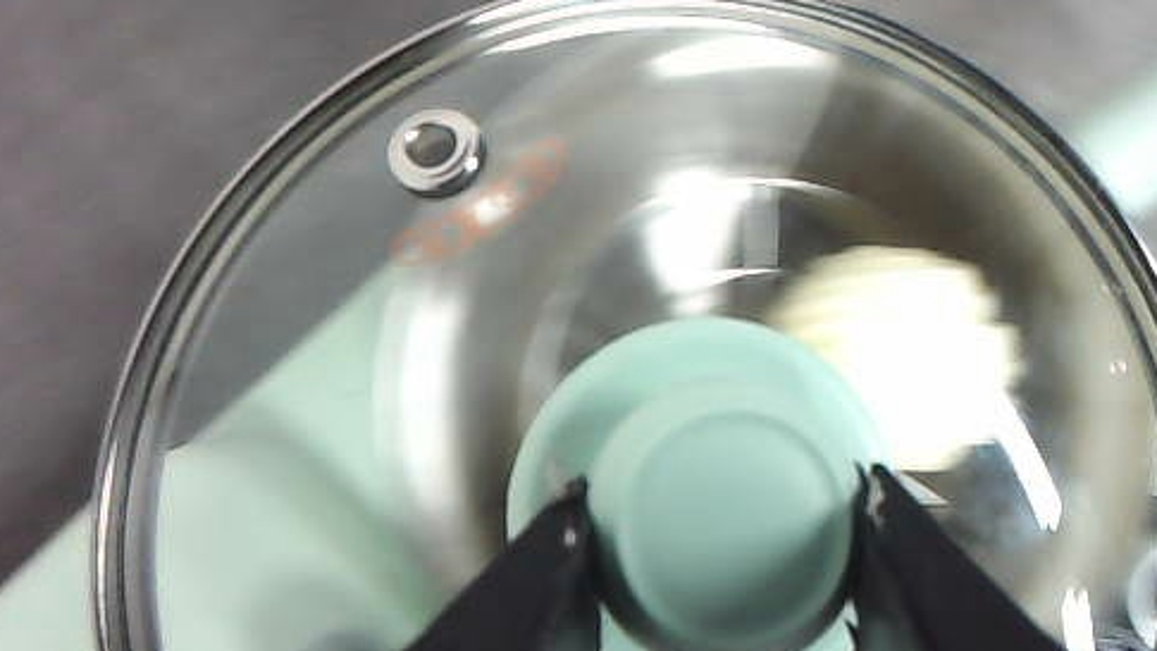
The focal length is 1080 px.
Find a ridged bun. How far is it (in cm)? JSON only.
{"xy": [900, 315], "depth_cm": 17.0}
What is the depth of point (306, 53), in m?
0.358
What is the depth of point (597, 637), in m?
0.116
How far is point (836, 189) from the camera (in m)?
0.172
